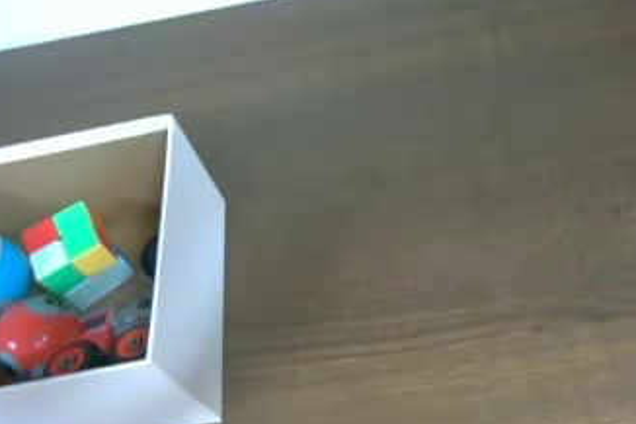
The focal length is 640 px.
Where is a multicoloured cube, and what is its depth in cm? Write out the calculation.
Pixel: (80, 268)
Edges: (45, 219), (100, 297)
Apparent size = sqrt((100 - 45)^2 + (297 - 219)^2) = 95 px
Real size ≈ 6.9 cm
Depth = focal length * real size / apparent size = 640 * 6.9 / 95 = 46.5 cm
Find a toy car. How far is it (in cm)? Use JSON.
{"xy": [51, 342], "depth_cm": 41.3}
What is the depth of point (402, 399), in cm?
41.2
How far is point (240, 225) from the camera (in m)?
0.505
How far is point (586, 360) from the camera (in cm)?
41.1
